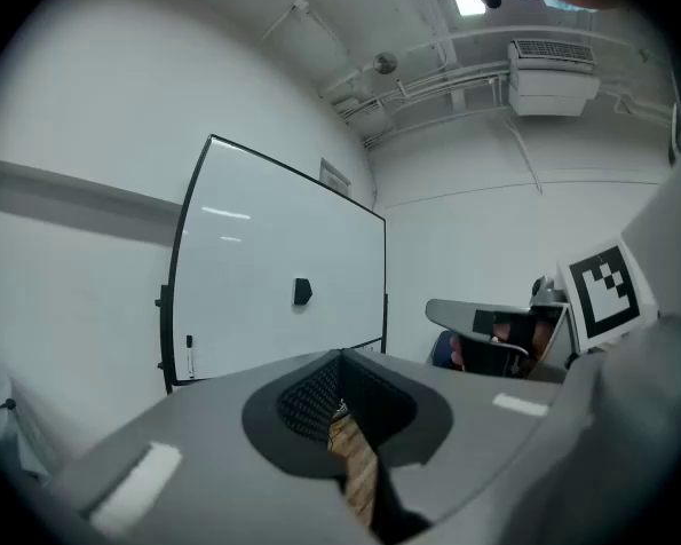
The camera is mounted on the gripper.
Input: Find the distance between the marker at column 190, row 346 and the camera. Measure in cm.
Output: around 41.9cm
Input: Find the distance between the spot at column 309, row 126 and the camera. Measure in cm.
Output: around 115.7cm
Input: Find the distance between the spot at column 469, row 150 and the camera. Measure in cm.
Output: around 144.8cm
Input: Find the distance between the spot at column 404, row 317 and the camera. Measure in cm.
Output: around 172.8cm
Input: Find the distance between the spot at column 372, row 342 and the camera. Measure in cm.
Output: around 108.6cm
